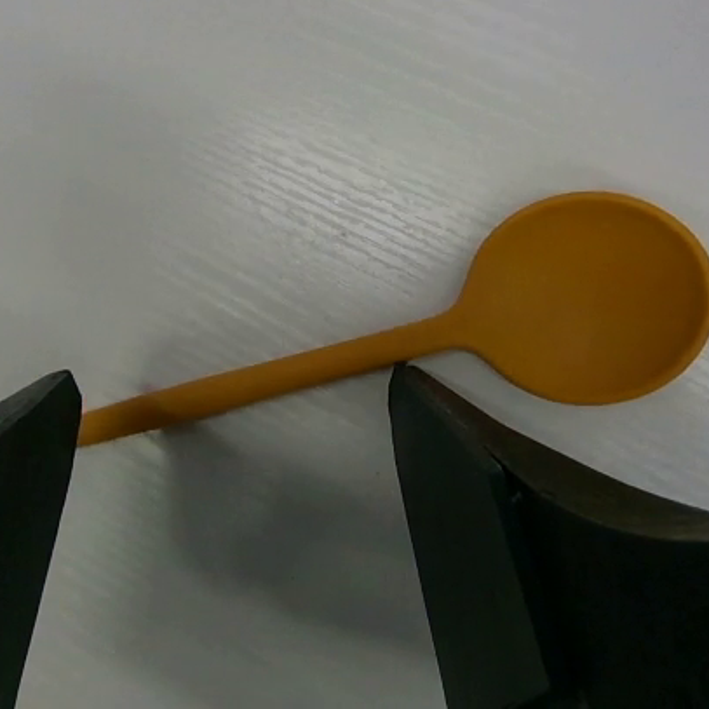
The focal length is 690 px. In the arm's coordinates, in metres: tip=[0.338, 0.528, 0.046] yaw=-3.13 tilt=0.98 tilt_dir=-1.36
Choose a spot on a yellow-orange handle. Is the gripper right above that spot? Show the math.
Yellow-orange handle: at (216, 394)
Going straight down, the gripper lands at: (244, 383)
Gap right in the image ≈ -0.007 m
Gap up in the image ≈ -0.003 m
Image right, in the arm's axes = (cos(yaw), sin(yaw)) = (cos(-3.13), sin(-3.13)) = (-1.000, -0.012)
Image up, in the arm's axes = (-sin(yaw), cos(yaw)) = (0.012, -1.000)
Move = gap right × image right + gap up × image up = -0.007 × (-1.000, -0.012) + (-0.003) × (0.012, -1.000) = (0.007, 0.003) m
Target = tip + move = (0.338, 0.528) + (0.007, 0.003) = (0.345, 0.531) m
Length of the move = √(0.007² + 0.003²) = 0.008 m
Lined up (within 0.02 m)? 0.008 < 0.02, so yes
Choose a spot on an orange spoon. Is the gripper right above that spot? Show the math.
Orange spoon: at (589, 298)
Going straight down, the gripper lands at: (244, 383)
Gap right in the image ≈ 0.071 m
Gap up in the image ≈ 0.016 m
Image right, in the arm's axes = (cos(yaw), sin(yaw)) = (cos(-3.13), sin(-3.13)) = (-1.000, -0.012)
Image up, in the arm's axes = (-sin(yaw), cos(yaw)) = (0.012, -1.000)
Move = gap right × image right + gap up × image up = 0.071 × (-1.000, -0.012) + 0.016 × (0.012, -1.000) = (-0.071, -0.017) m
Target = tip + move = (0.338, 0.528) + (-0.071, -0.017) = (0.267, 0.511) m
Length of the move = √((-0.071)² + (-0.017)²) = 0.073 m
Lined up (within 0.02 m)? 0.073 ≥ 0.02, so no
